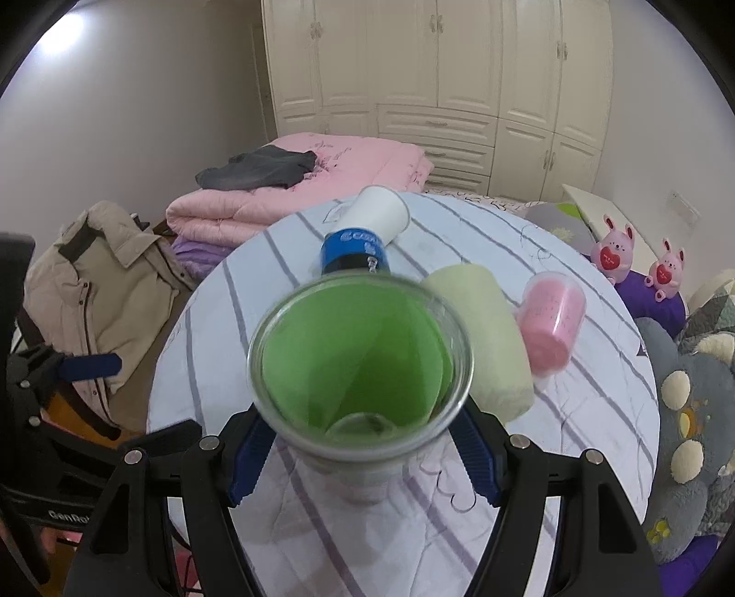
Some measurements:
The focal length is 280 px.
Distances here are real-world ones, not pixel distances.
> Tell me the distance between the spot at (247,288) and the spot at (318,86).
Somewhere around 76.3in.
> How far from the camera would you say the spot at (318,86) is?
57.6in from the camera.
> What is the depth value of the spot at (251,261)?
About 12.9in from the camera.
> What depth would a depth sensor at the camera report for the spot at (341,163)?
Approximately 40.0in.
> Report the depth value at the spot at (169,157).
Depth: 70.5in.
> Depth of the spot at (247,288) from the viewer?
It's 11.6in away.
